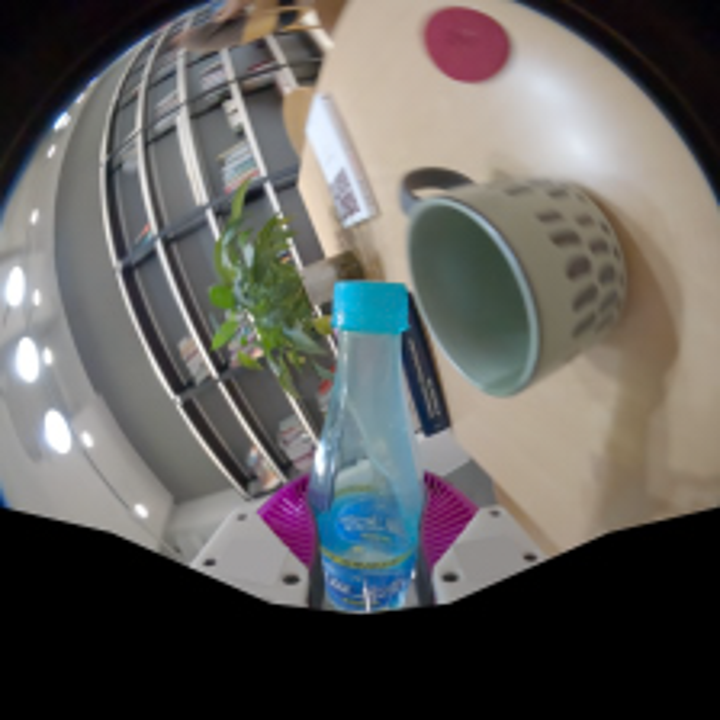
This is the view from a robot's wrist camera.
Prompt: does pixel (554,477) sit further than 0.48 metres away from the lens
Reply YES or NO.
Response: NO.

Prompt: Give the 3D distance separating pixel (171,445) and pixel (316,123). (Unit: m)
Response: 2.71

Prompt: Compute the depth difference, pixel (168,480) minus pixel (188,339). (Unit: m)
Response: 0.45

Prompt: Tell me how far into the scene pixel (281,271) sits, measured from the camera. (Unit: m)
Response: 0.57

Prompt: Guess how far pixel (316,123) is from the lens. (Unit: m)
Response: 0.35

Prompt: How far does pixel (223,171) lie from the point of view of this shot, in m?
Response: 1.42

Prompt: What depth does the camera see pixel (171,445) at, in m?
Response: 2.08

